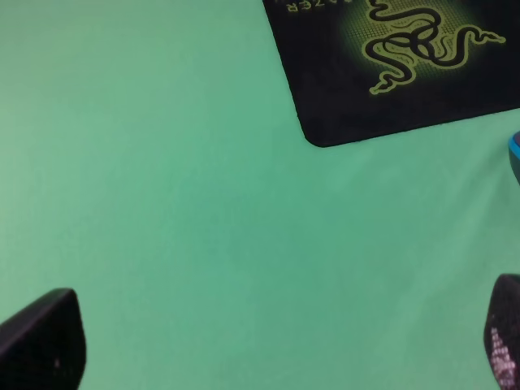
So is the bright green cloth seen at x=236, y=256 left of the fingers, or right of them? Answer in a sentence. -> In the photo, the bright green cloth seen at x=236, y=256 is found to the left of the gripper.
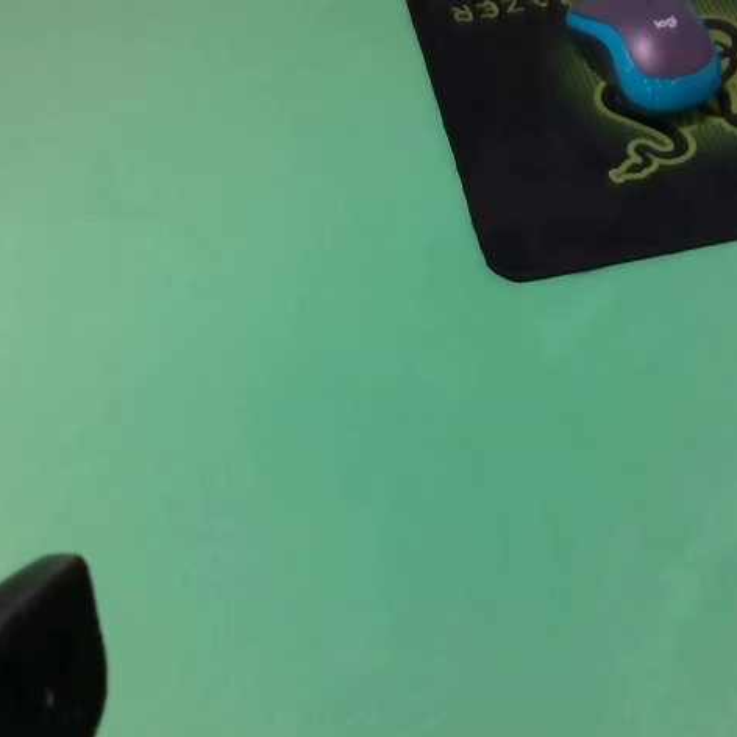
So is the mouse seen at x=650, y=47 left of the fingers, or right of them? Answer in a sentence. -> In the photo, the mouse seen at x=650, y=47 is found to the right of the gripper.
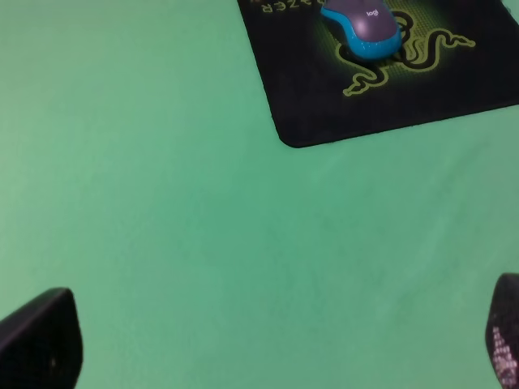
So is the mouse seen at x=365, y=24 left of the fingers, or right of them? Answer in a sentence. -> In the photo, the mouse seen at x=365, y=24 is found to the right of the gripper.
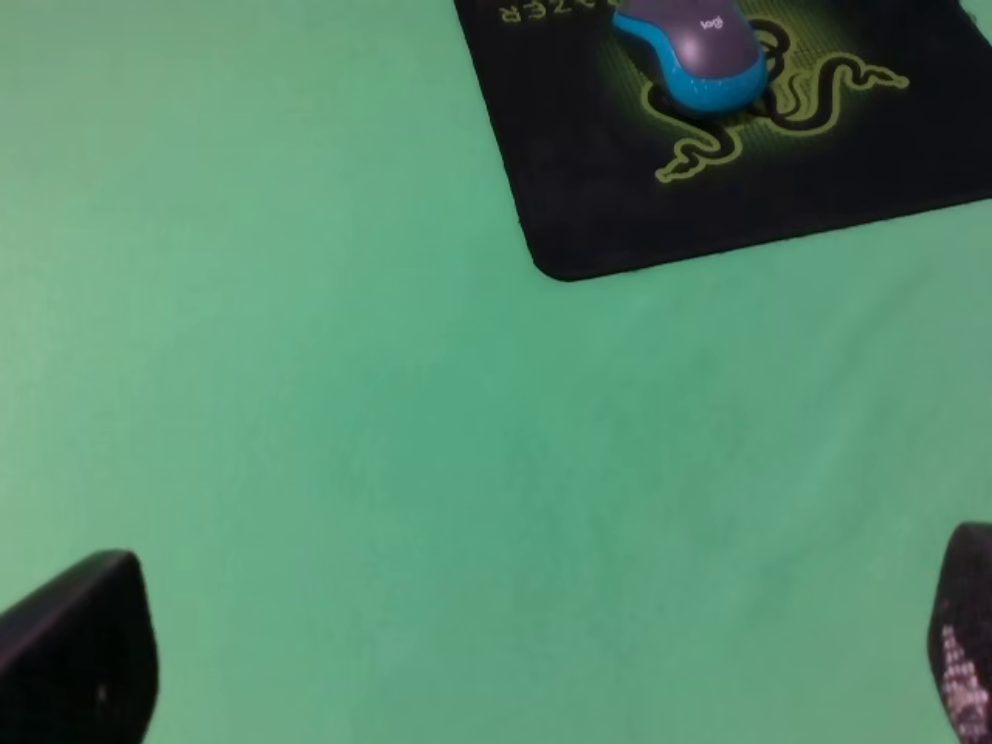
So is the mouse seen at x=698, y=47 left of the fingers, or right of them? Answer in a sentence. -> In the photo, the mouse seen at x=698, y=47 is found to the right of the gripper.
